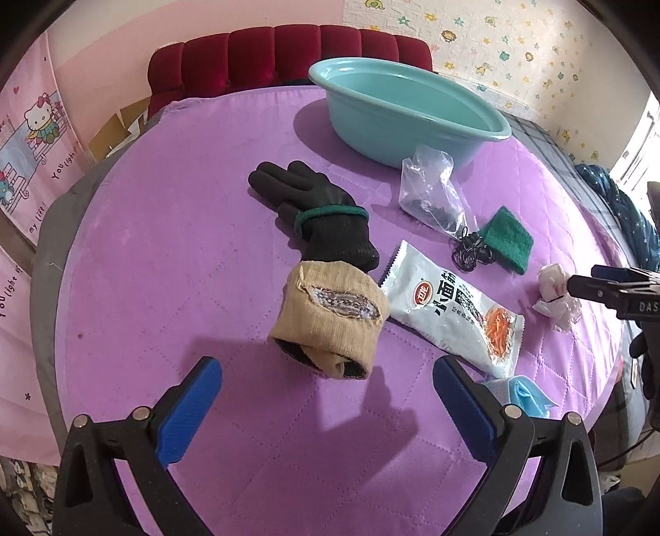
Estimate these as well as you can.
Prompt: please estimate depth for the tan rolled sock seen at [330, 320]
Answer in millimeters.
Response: 139 mm.

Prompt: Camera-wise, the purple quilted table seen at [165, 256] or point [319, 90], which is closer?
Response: The purple quilted table seen at [165, 256].

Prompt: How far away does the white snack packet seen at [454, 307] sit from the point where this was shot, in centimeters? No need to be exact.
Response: 17 cm.

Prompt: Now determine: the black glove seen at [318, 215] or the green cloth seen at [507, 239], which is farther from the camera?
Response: The green cloth.

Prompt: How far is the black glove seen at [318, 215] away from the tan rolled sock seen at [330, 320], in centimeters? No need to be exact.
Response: 8 cm.

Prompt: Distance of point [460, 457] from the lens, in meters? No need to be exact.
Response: 0.14 m.

